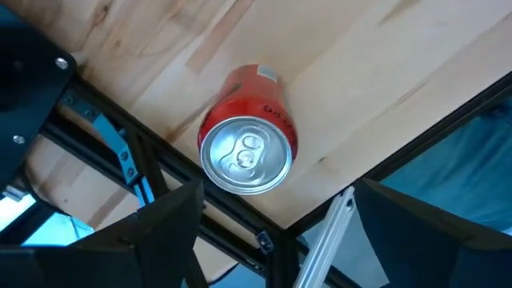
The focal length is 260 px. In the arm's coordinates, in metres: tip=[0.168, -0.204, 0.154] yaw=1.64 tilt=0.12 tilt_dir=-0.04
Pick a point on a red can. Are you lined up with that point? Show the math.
Red can: at (248, 153)
Spot straight below the gripper: (276, 145)
Gap right in the image ≈ -0.016 m
Gap up in the image ≈ -0.004 m
Image right, in the arm's axes = (cos(yaw), sin(yaw)) = (cos(1.64), sin(1.64)) = (-0.069, 0.998)
Image up, in the arm's axes = (-sin(yaw), cos(yaw)) = (-0.998, -0.069)
Move = gap right × image right + gap up × image up = -0.016 × (-0.069, 0.998) + (-0.004) × (-0.998, -0.069) = (0.005, -0.016) m
Target = tip + move = (0.168, -0.204) + (0.005, -0.016) = (0.173, -0.220) m
Distance to move = √(0.005² + (-0.016)²) = 0.017 m
Lined up (within 0.02 m)? 0.017 < 0.02, so yes
